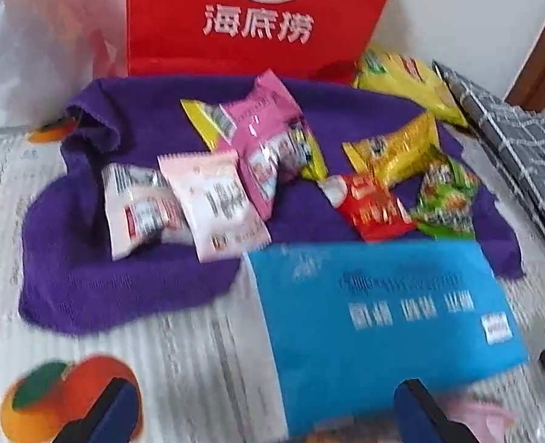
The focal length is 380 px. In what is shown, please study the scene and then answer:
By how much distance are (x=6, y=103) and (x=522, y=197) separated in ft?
1.767

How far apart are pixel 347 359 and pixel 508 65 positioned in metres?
0.691

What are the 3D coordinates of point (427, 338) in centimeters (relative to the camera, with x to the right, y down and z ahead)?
(7.4, 5.3, 16.0)

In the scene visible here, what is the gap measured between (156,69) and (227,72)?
67 mm

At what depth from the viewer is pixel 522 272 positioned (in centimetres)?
29.6

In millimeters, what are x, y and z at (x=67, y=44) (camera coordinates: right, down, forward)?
(-170, -159, 258)

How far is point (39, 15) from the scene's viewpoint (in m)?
0.217

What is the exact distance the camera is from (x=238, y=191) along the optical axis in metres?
0.231

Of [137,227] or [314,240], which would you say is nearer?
[137,227]

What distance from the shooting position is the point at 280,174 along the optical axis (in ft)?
0.845

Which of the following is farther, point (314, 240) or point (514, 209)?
point (514, 209)

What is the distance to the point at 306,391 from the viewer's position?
13.5 centimetres

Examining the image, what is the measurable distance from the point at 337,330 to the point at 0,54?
29.9 cm

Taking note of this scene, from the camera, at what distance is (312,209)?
27.9 cm

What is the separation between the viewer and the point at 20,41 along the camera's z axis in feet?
0.703

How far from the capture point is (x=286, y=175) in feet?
0.870

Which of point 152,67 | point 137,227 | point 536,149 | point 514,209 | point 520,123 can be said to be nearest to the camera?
point 137,227

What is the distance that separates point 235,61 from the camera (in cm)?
32.9

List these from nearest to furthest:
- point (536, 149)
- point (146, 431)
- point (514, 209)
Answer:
point (146, 431)
point (514, 209)
point (536, 149)

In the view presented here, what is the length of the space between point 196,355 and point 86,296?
0.068 meters

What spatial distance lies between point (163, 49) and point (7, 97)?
0.141 meters

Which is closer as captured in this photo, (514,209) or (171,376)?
(171,376)

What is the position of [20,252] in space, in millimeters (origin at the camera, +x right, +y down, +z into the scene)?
(-165, 14, 206)
